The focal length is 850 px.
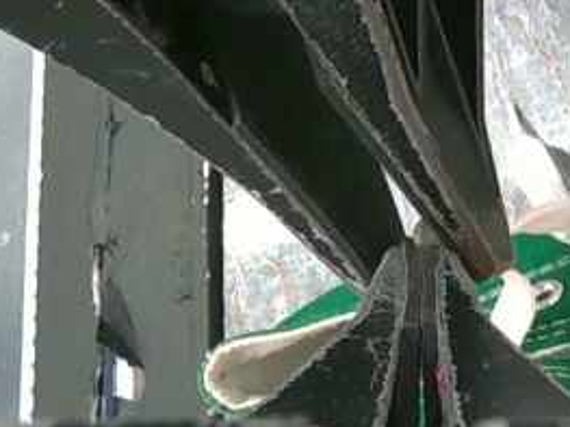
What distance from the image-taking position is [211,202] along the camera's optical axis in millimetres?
360

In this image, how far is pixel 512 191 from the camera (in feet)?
0.86

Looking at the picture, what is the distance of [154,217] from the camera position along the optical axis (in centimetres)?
38.0

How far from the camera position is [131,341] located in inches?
14.93

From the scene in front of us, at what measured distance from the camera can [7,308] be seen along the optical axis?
1.461 feet

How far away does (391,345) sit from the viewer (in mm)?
102

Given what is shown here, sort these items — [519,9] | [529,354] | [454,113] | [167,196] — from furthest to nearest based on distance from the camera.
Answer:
[167,196], [519,9], [529,354], [454,113]

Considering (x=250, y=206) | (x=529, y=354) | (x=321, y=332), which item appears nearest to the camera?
(x=529, y=354)

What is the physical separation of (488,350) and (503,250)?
4.7 centimetres

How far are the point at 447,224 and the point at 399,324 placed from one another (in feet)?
0.11

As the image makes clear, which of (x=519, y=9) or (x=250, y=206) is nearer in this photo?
(x=519, y=9)

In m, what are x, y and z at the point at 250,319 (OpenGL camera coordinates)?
(-0.012, -0.040, -0.336)

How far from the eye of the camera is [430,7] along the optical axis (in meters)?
0.14

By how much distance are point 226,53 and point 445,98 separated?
3.7 cm

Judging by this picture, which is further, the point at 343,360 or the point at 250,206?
the point at 250,206

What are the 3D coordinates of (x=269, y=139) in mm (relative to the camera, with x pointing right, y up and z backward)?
(-2, 12, -144)

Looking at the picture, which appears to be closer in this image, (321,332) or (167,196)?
(321,332)

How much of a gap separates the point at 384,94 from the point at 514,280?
77 millimetres

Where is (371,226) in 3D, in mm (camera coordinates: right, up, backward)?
(17, -2, -161)

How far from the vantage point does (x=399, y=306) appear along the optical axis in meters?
0.12

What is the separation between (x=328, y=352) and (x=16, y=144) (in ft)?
1.27

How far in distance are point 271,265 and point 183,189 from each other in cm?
6.2

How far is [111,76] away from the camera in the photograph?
0.13 meters
